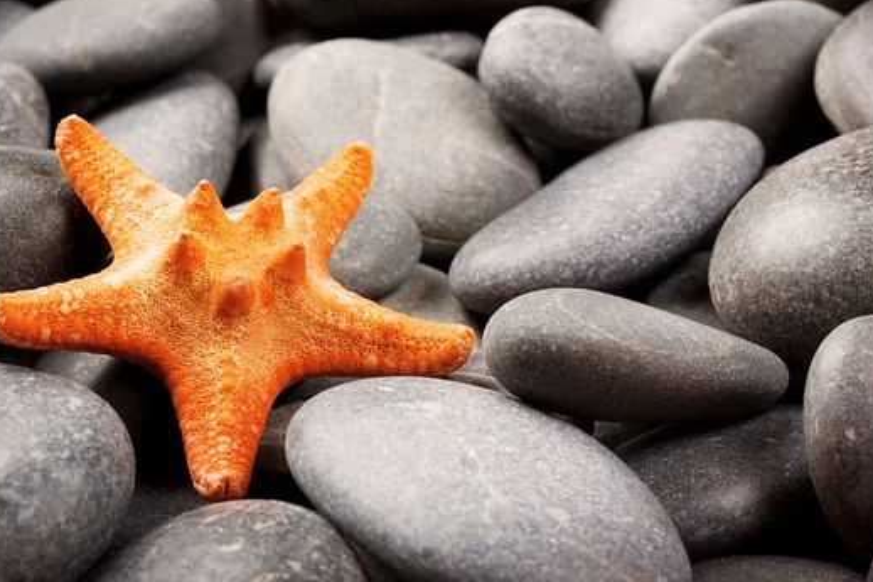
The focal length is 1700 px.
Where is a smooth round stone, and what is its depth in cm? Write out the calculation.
Position in the image: (612, 215)
Endpoints: (454, 289), (760, 147)
Span in the image = √((760 − 454)² + (289 − 147)²) = 337 px
Actual span ≈ 7.2 cm
Depth = focal length × actual span ÷ span in the image = 1700 × 7.2 ÷ 337 = 36.3 cm
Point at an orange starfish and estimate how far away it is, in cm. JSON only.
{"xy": [219, 299], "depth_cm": 31.0}
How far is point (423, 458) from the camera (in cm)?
28.5
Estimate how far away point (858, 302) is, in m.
0.32
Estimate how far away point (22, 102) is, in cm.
39.8
